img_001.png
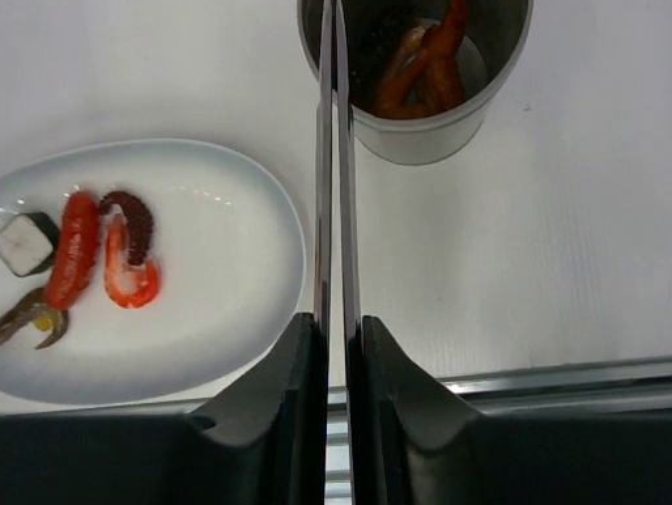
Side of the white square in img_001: left.
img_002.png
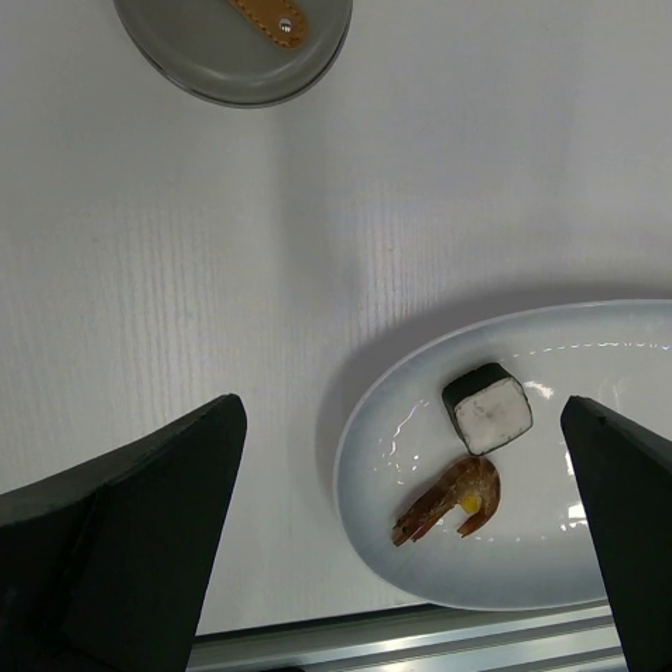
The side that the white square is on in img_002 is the right.
